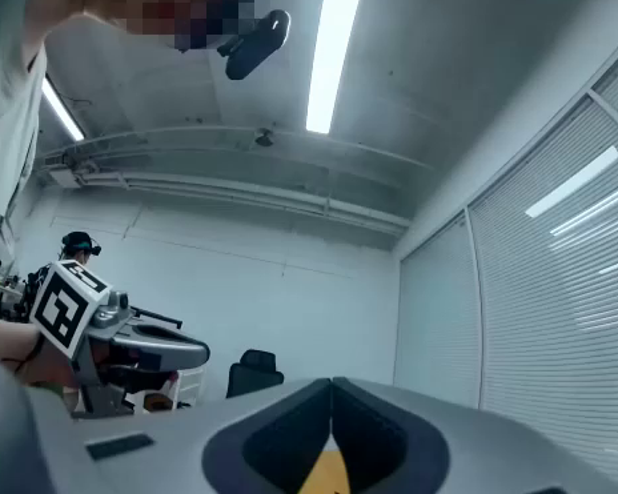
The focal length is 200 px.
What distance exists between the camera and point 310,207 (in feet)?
7.375

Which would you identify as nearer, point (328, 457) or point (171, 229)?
point (328, 457)

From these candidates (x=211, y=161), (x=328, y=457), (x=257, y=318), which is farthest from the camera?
(x=211, y=161)

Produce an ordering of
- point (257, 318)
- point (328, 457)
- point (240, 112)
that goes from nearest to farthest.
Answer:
point (328, 457), point (257, 318), point (240, 112)

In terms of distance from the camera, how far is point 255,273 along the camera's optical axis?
7.529 feet

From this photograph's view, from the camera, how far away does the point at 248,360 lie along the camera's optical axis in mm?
1653

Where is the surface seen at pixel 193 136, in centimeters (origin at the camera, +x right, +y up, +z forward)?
(-165.3, 161.5, 260.0)

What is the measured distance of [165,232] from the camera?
250.2cm

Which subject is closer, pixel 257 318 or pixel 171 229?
pixel 257 318

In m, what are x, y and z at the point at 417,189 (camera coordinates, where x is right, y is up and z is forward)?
(1.228, 0.694, 2.110)

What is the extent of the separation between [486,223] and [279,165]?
2.555m

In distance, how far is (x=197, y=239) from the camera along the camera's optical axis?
2473mm

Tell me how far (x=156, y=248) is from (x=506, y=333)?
138.39 inches

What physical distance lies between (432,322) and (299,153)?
234.4 centimetres

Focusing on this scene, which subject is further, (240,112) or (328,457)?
(240,112)

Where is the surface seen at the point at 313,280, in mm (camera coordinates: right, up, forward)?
(52, -382, 2286)

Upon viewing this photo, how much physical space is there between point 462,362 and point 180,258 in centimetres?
299.9

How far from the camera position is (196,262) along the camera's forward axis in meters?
2.324

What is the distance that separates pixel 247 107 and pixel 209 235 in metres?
1.662

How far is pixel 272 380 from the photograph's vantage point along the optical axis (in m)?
1.565

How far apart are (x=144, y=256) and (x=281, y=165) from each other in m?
2.227

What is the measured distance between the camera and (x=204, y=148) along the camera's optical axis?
2445mm

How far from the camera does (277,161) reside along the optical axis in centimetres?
282.9
